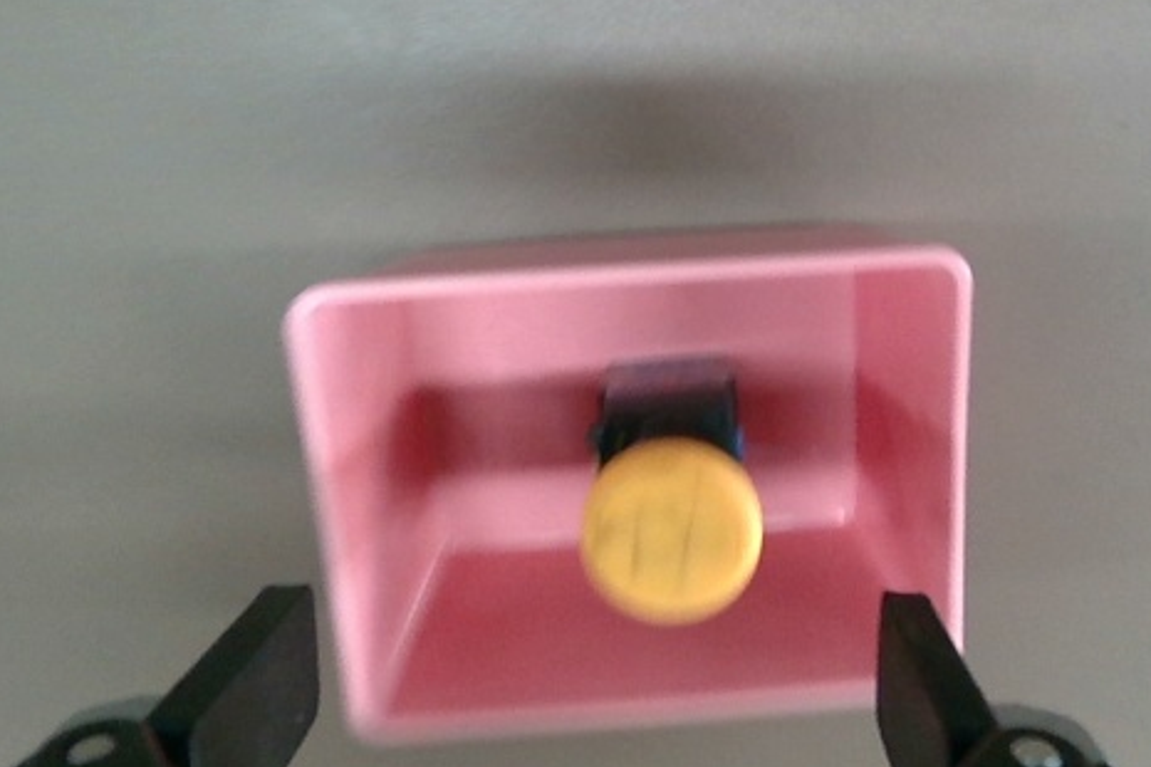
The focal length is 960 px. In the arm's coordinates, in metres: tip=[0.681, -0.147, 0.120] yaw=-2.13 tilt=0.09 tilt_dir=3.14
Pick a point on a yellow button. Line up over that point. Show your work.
Yellow button: at (672, 535)
Where the gripper would land: (607, 512)
Offset right in the picture ≈ 0.013 m
Offset up in the picture ≈ -0.005 m
Picture right, in the arm's axes = (cos(yaw), sin(yaw)) = (cos(-2.13), sin(-2.13)) = (-0.531, -0.848)
Picture up, in the arm's axes = (-sin(yaw), cos(yaw)) = (0.848, -0.531)
Move = offset right × picture right + offset up × picture up = 0.013 × (-0.531, -0.848) + (-0.005) × (0.848, -0.531) = (-0.011, -0.008) m
New position = tip + move = (0.681, -0.147) + (-0.011, -0.008) = (0.670, -0.155) m
Distance to move = √((-0.011)² + (-0.008)²) = 0.014 m
Already lined up (within 0.02 m)? 0.014 < 0.02, so yes
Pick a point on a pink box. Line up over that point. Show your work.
Pink box: at (446, 377)
Where the gripper would land: (607, 512)
Offset right in the picture ≈ -0.046 m
Offset up in the picture ≈ 0.007 m
Picture right, in the arm's axes = (cos(yaw), sin(yaw)) = (cos(-2.13), sin(-2.13)) = (-0.531, -0.848)
Picture up, in the arm's axes = (-sin(yaw), cos(yaw)) = (0.848, -0.531)
Move = offset right × picture right + offset up × picture up = -0.046 × (-0.531, -0.848) + 0.007 × (0.848, -0.531) = (0.030, 0.035) m
New position = tip + move = (0.681, -0.147) + (0.030, 0.035) = (0.711, -0.112) m
Distance to move = √(0.030² + 0.035²) = 0.046 m
Already lined up (within 0.02 m)? 0.046 ≥ 0.02, so no
